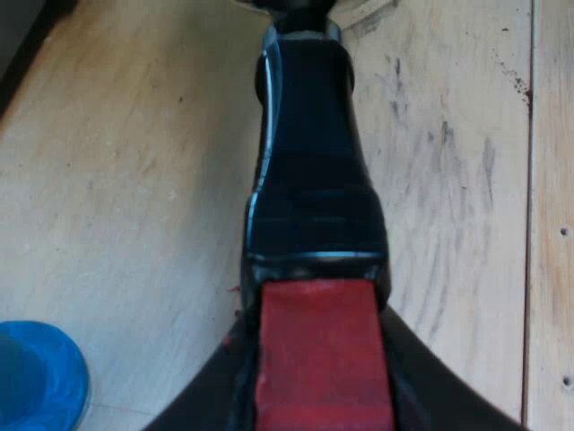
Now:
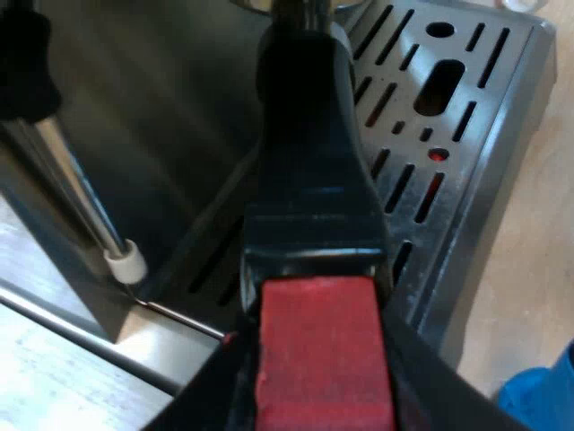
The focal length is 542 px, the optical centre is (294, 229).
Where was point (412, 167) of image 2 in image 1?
out of view
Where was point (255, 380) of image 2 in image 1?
on the gripper
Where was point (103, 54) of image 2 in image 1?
out of view
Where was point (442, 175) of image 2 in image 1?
out of view
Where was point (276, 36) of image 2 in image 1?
moved
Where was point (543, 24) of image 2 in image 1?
out of view
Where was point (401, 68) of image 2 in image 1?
out of view
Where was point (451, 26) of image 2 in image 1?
out of view
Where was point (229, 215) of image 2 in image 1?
out of view
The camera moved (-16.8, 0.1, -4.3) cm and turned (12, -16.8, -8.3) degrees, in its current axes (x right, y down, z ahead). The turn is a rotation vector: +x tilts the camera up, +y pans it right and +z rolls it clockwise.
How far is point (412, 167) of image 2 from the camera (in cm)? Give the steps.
Same point in image 1: out of view, so can't triangulate
Depth ≈ 28.8 cm
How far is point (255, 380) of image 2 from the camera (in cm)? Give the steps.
Same point in image 1: it moves with the camera, so can't triangulate
Depth ≈ 8.8 cm
